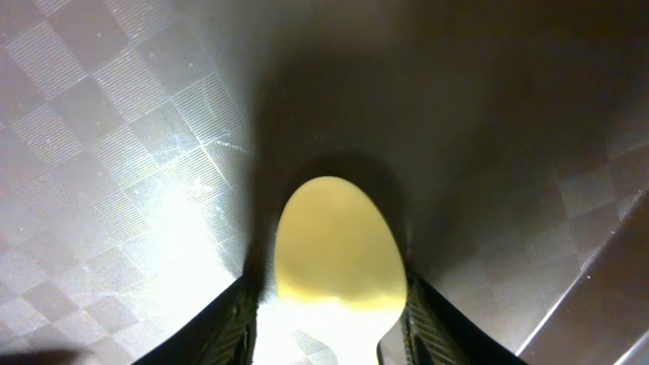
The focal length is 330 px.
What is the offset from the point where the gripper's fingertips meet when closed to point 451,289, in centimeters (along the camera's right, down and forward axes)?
(3.9, -0.3, 0.3)

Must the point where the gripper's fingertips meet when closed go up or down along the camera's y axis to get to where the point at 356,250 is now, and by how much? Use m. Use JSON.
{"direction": "up", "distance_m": 0.017}

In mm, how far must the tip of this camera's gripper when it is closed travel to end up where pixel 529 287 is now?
63

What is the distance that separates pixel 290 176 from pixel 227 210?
19 mm

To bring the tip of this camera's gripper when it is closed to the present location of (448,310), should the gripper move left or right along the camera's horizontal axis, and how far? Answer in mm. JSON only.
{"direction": "right", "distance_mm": 28}

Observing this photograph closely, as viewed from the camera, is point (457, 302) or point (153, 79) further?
point (457, 302)

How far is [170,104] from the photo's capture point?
75mm

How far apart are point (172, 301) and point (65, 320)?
0.035 metres

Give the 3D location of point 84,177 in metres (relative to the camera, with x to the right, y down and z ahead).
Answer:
(-0.059, -0.001, 0.081)

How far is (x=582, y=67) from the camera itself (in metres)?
0.073

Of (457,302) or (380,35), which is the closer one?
(380,35)

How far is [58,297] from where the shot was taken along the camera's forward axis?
0.096 metres

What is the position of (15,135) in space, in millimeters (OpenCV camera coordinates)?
(-72, -11, 77)

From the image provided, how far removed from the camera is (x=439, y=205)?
0.086 metres

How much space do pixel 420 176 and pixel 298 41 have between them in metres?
0.044

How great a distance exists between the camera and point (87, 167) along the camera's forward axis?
0.080 m

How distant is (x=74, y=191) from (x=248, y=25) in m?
0.061

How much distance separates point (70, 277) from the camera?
0.305ft

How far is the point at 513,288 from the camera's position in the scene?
98 millimetres

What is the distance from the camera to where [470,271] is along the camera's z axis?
3.74 inches

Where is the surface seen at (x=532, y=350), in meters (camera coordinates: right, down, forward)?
(0.068, 0.055, 0.105)

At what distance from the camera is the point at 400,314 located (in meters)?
0.084

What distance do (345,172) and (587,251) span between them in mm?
74
